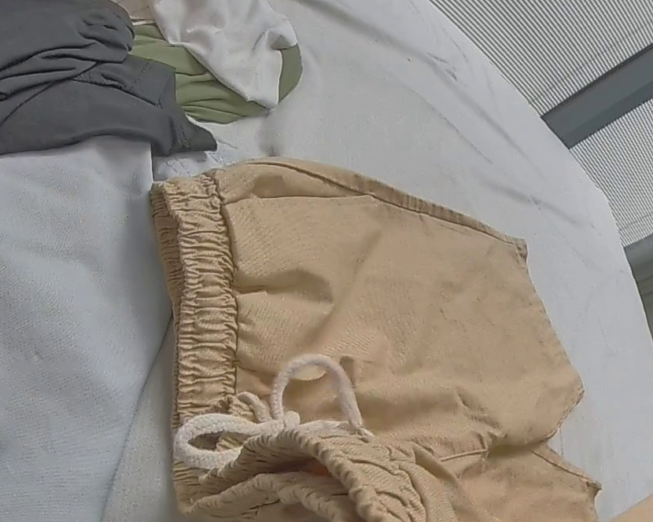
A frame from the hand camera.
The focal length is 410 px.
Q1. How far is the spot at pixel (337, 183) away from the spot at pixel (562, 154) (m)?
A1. 1.170 m

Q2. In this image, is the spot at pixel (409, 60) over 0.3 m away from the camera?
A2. yes

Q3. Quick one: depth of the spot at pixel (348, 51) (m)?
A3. 0.498 m

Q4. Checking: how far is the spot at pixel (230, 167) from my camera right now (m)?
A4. 0.240 m

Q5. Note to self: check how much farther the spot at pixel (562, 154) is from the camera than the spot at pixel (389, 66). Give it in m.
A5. 0.628 m

